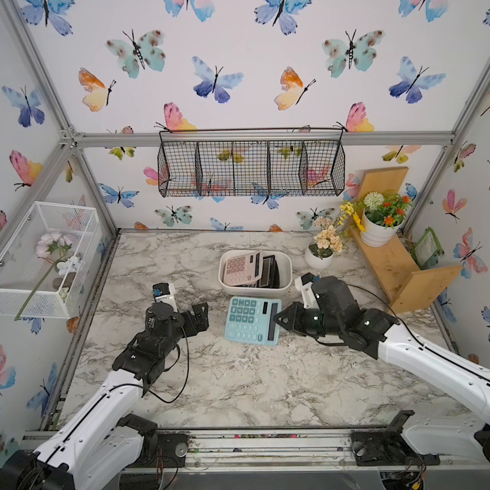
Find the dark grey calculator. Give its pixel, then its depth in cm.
(270, 275), 101.3 cm
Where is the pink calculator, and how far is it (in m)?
(244, 268), 1.042 m
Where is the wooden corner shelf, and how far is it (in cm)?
(395, 269), 102.7 cm
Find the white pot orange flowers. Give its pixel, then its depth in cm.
(382, 215), 100.5 cm
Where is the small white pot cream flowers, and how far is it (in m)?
(321, 252), 1.090 m
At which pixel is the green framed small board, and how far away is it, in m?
(428, 246), 1.129 m
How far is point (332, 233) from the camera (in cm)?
96.9
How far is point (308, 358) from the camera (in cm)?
90.7
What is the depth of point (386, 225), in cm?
98.3
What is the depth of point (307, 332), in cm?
69.5
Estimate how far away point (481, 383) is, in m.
0.442
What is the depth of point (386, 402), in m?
0.828
